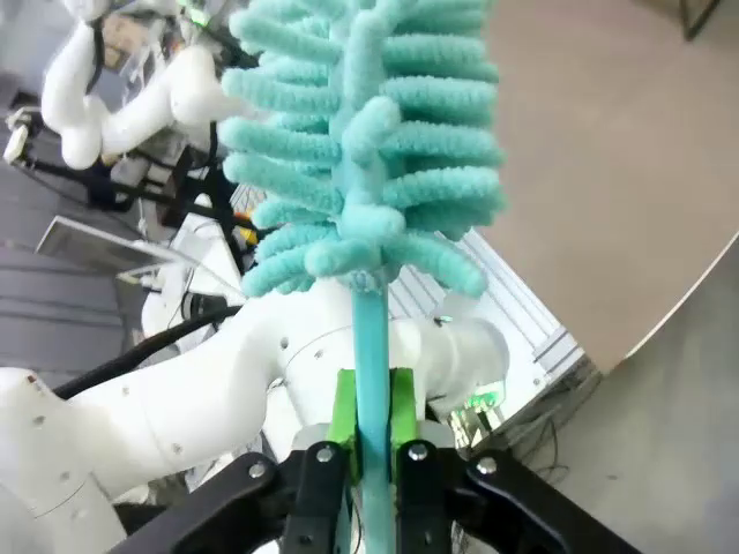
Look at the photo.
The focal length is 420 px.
the point at (267, 442) distance from viewpoint (millimetres): 861
the point at (583, 165) to the point at (161, 185) dist (millimetres): 3198
depth reading for the point at (178, 191) (millimetres): 2290
